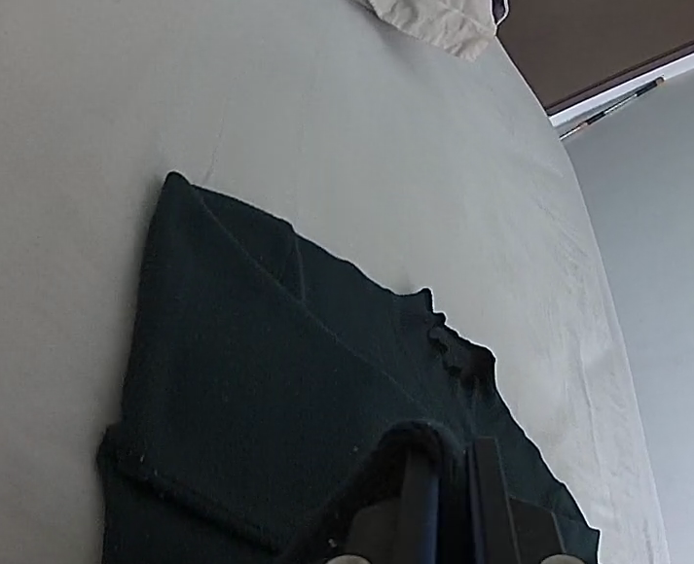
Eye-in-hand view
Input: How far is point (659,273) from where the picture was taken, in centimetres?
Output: 191 cm
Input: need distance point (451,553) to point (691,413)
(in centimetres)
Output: 179 cm
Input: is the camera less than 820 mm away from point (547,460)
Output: yep
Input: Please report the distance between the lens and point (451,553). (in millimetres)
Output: 103 mm
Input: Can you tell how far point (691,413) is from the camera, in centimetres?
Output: 154 cm
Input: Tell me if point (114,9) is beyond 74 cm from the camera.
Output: nope
